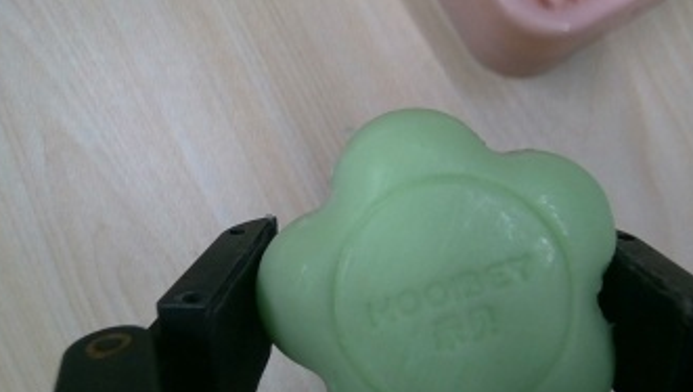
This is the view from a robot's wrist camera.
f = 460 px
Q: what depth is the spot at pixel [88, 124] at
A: 165 millimeters
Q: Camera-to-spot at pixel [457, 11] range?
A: 153 millimeters
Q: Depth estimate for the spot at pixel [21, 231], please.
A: 164 millimeters
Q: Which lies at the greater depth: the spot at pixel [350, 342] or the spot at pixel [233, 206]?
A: the spot at pixel [233, 206]
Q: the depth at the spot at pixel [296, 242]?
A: 67 millimeters
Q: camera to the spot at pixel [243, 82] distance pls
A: 163 millimeters
